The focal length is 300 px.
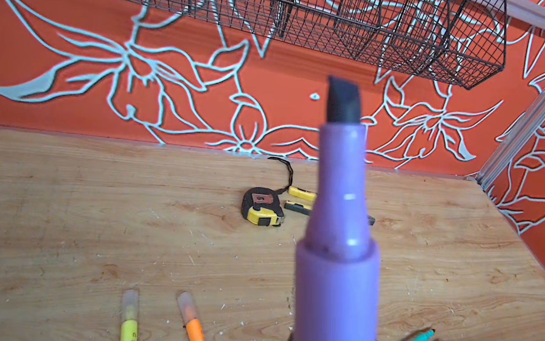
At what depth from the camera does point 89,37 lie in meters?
0.517

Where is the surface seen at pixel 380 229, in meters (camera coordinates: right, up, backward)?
(0.216, -0.108, -0.564)

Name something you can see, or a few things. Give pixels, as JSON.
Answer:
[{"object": "purple pen", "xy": [336, 288]}]

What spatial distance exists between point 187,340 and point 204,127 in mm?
370

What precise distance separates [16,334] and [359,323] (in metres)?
0.434

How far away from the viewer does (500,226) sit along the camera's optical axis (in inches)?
25.26

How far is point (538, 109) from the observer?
657mm

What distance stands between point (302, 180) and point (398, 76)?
0.935 ft

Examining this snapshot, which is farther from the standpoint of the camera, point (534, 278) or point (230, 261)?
point (534, 278)

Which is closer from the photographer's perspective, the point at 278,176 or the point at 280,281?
the point at 280,281

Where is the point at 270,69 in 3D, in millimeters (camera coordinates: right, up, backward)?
(2, 174, -567)

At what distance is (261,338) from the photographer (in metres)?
0.388

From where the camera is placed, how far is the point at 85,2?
488 mm

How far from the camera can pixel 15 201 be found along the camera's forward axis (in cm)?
47.5

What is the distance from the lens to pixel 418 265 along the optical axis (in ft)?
1.686

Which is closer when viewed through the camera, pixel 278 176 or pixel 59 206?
pixel 59 206

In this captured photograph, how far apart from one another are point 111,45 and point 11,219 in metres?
0.265

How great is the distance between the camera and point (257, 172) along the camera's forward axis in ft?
2.011
